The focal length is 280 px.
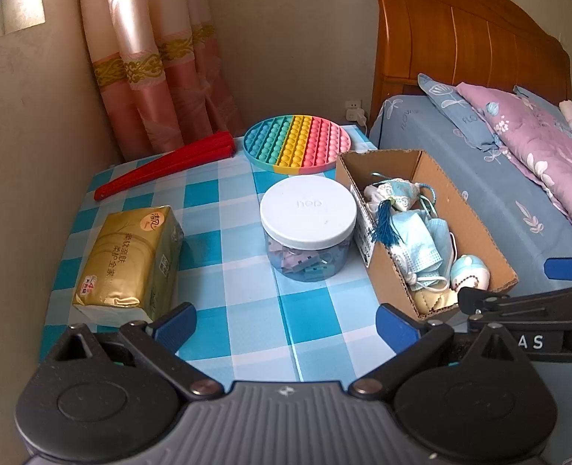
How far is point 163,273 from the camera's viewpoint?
0.889 feet

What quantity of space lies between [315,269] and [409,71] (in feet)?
3.436

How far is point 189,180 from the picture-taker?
437 mm

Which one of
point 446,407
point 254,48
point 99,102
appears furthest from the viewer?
point 254,48

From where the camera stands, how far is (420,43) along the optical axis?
0.832 metres

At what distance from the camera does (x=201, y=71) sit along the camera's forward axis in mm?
670

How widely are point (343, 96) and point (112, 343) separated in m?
1.321

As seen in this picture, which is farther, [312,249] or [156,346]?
[312,249]

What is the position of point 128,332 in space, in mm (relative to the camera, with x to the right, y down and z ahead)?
(-55, 34, 80)

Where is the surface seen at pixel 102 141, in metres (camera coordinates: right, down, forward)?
(-0.428, -0.215, 0.522)

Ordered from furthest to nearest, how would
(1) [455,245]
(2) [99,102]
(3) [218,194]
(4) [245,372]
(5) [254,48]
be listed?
(5) [254,48], (2) [99,102], (3) [218,194], (1) [455,245], (4) [245,372]

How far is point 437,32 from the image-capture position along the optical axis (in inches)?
31.60

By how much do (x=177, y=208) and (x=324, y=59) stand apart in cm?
100.1

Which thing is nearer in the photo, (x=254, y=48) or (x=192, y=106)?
(x=192, y=106)

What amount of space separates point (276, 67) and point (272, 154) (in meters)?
0.795

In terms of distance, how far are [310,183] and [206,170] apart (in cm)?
22.9

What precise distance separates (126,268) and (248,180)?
24.0cm

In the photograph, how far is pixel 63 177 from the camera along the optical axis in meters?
0.363

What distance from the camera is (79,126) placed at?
417mm

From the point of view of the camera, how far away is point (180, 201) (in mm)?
402

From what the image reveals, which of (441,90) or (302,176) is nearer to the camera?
(302,176)

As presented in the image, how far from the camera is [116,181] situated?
1.417 feet

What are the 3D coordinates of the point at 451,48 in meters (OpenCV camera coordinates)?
(0.716, -0.810, 0.845)
